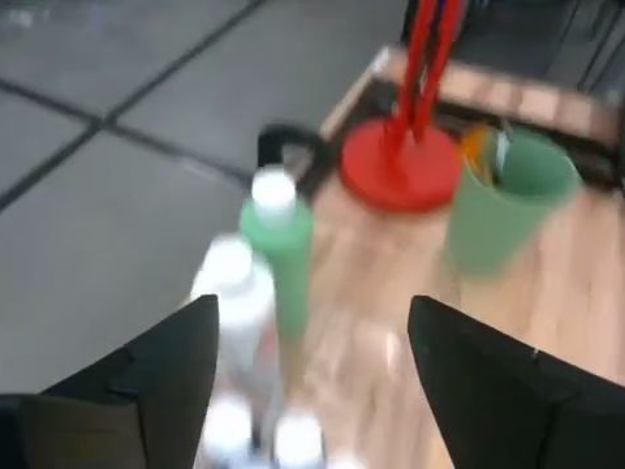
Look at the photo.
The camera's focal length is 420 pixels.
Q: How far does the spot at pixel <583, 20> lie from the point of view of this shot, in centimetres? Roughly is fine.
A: 243 cm
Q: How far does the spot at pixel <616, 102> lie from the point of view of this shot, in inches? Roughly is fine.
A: 24 in
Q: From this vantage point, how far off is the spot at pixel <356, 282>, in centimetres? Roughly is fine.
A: 42 cm
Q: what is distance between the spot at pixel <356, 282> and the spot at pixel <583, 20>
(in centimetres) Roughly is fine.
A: 277 cm
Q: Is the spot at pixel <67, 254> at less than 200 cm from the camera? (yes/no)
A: yes
